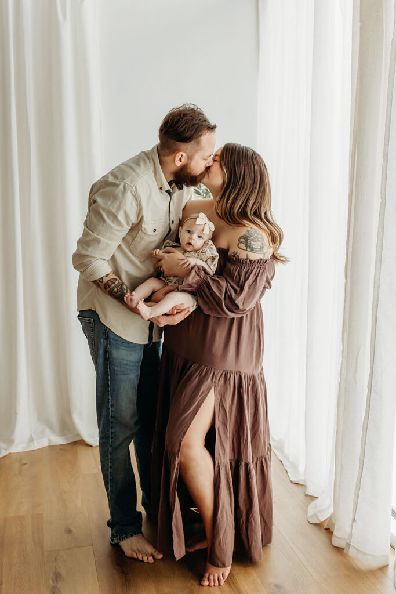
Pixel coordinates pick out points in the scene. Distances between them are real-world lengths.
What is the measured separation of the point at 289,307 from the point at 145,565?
4.70 ft

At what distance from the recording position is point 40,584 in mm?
1850

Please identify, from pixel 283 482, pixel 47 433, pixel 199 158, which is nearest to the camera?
pixel 199 158

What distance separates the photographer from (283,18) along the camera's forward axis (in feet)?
8.85

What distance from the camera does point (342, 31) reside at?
2.07 metres

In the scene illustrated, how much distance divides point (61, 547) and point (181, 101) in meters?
2.36

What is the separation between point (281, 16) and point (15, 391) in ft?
8.00

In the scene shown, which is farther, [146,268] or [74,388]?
[74,388]

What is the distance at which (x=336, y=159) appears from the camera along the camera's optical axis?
2.19m

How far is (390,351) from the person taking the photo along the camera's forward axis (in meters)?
1.77

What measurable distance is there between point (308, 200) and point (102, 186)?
1082 millimetres

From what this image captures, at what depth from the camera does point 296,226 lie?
2648 mm

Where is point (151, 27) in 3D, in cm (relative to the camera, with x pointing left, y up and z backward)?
(26, 150, -296)

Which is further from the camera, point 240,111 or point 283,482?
point 240,111

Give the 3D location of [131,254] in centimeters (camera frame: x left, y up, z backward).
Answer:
(24, 15, -192)

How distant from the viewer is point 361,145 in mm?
1821

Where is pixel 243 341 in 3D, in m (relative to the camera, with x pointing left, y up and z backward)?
(-0.17, -0.16, -1.93)

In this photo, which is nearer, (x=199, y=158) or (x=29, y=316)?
(x=199, y=158)

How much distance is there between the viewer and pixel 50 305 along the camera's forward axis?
9.80 feet

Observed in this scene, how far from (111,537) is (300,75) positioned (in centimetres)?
219

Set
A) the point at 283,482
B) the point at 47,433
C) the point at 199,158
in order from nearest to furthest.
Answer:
1. the point at 199,158
2. the point at 283,482
3. the point at 47,433

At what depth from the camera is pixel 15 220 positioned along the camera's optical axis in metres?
2.81

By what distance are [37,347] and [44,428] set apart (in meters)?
0.47
